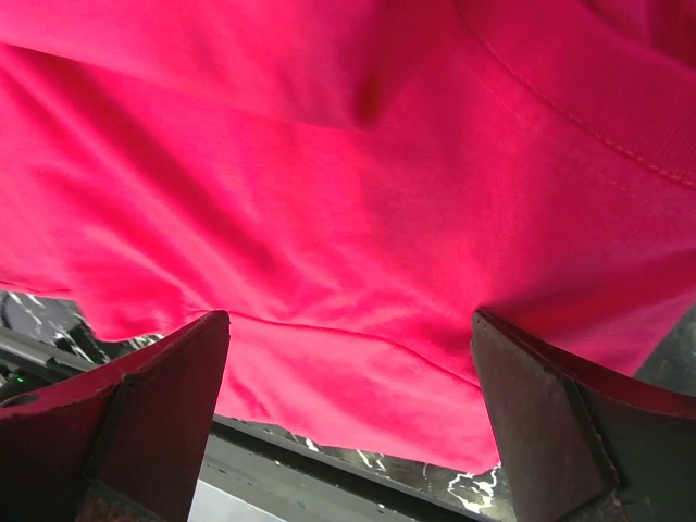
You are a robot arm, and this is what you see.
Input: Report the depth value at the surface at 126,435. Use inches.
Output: Approx. 3.3 inches.
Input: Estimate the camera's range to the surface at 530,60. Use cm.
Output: Approx. 9.4 centimeters.
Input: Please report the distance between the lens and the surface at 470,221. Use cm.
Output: Approx. 12.4 centimeters.
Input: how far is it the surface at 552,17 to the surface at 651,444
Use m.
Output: Approx. 0.082 meters.
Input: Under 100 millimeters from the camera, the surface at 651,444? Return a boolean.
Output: True
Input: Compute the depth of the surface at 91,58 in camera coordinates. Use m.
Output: Approx. 0.125 meters.
